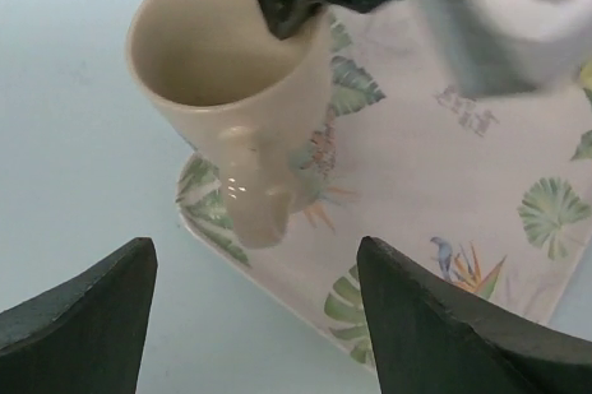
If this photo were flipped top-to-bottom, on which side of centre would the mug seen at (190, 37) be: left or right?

left

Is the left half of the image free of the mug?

no

